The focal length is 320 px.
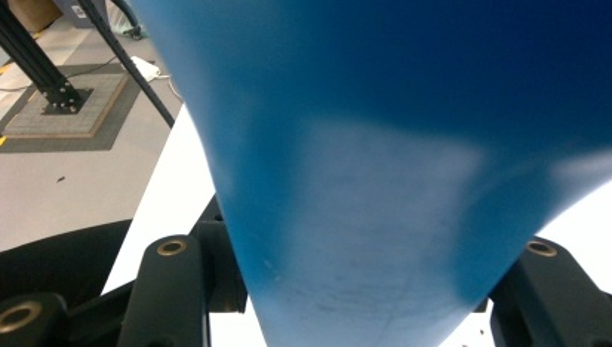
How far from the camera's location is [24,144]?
4.430 ft

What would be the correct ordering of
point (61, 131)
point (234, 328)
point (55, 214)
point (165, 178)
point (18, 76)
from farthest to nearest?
1. point (18, 76)
2. point (61, 131)
3. point (55, 214)
4. point (165, 178)
5. point (234, 328)

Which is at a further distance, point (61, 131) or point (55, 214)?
point (61, 131)

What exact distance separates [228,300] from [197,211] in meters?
0.236

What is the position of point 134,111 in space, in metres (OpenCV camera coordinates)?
(-0.776, -0.278, 1.442)

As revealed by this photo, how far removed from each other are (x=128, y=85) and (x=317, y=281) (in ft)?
5.926

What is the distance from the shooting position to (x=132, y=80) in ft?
5.225

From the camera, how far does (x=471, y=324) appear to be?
0.755 feet

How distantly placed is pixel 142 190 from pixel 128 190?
58mm

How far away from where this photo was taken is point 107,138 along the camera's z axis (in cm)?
134.1

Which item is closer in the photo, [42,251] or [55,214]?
[42,251]

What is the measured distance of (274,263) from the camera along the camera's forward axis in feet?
0.211

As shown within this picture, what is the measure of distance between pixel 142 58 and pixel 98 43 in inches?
16.20

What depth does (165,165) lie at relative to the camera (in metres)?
0.341

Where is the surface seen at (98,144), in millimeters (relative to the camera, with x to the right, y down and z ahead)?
(-862, -120, 1323)

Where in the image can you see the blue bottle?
(374, 178)

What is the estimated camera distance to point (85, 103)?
58.18 inches

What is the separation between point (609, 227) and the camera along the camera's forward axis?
0.268 meters
